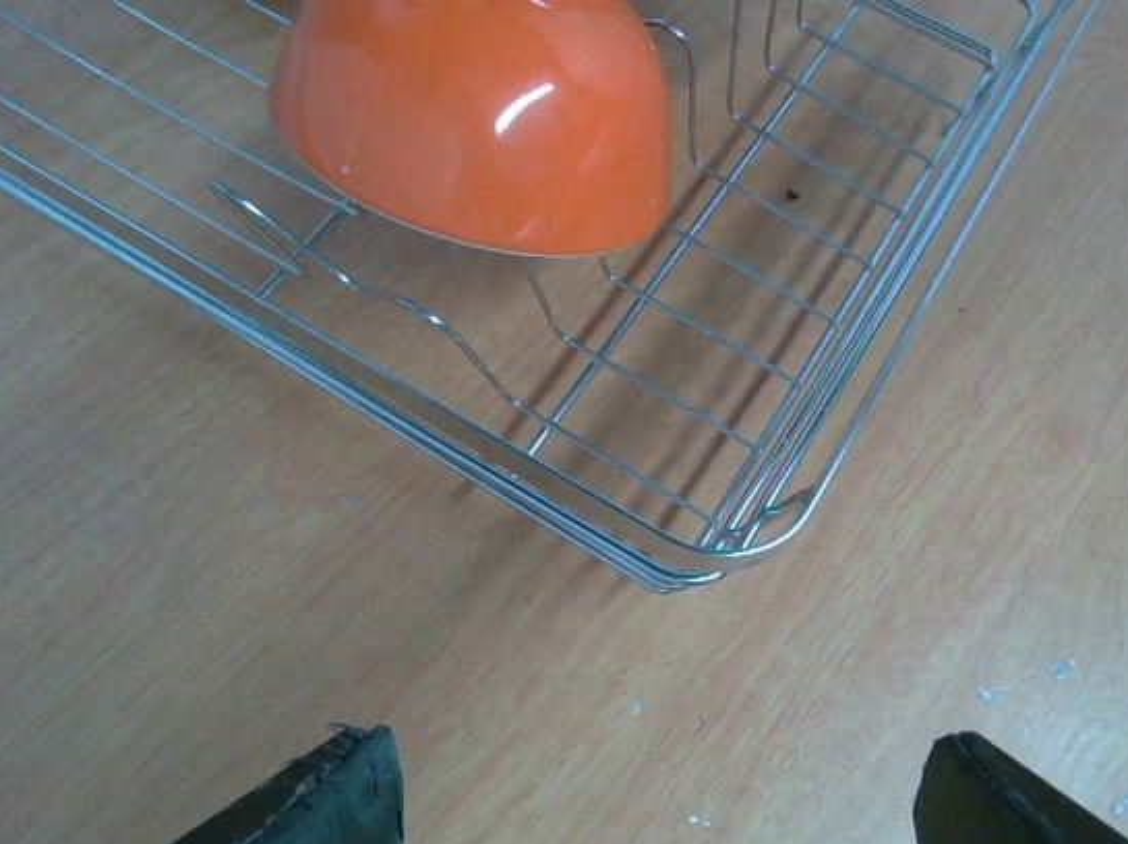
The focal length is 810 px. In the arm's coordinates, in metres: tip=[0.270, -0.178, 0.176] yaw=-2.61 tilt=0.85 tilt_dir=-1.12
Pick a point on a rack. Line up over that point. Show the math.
Rack: pixel (663, 398)
Going straight down, the gripper lands at: (610, 805)
Error right in the picture ≈ 0.014 m
Error up in the picture ≈ 0.140 m
Picture right, in the arm's axes = (cos(yaw), sin(yaw)) = (cos(-2.61), sin(-2.61)) = (-0.862, -0.507)
Picture up, in the arm's axes = (-sin(yaw), cos(yaw)) = (0.507, -0.862)
Move = error right · picture right + error up · picture up = 0.014 · (-0.862, -0.507) + 0.140 · (0.507, -0.862) = (0.059, -0.128) m
Goal = tip + move = (0.270, -0.178) + (0.059, -0.128) = (0.329, -0.306) m
Distance to move = √(0.059² + (-0.128)²) = 0.141 m
Lined up to begin with (within 0.02 m)? 0.141 ≥ 0.02, so no
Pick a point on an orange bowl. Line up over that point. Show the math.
Orange bowl: pixel (501, 125)
Going straight down, the gripper lands at: (610, 805)
Error right in the picture ≈ -0.036 m
Error up in the picture ≈ 0.152 m
Picture right, in the arm's axes = (cos(yaw), sin(yaw)) = (cos(-2.61), sin(-2.61)) = (-0.862, -0.507)
Picture up, in the arm's axes = (-sin(yaw), cos(yaw)) = (0.507, -0.862)
Move = error right · picture right + error up · picture up = -0.036 · (-0.862, -0.507) + 0.152 · (0.507, -0.862) = (0.108, -0.113) m
Goal = tip + move = (0.270, -0.178) + (0.108, -0.113) = (0.378, -0.291) m
Distance to move = √(0.108² + (-0.113)²) = 0.156 m
Lined up to begin with (within 0.02 m)? 0.156 ≥ 0.02, so no
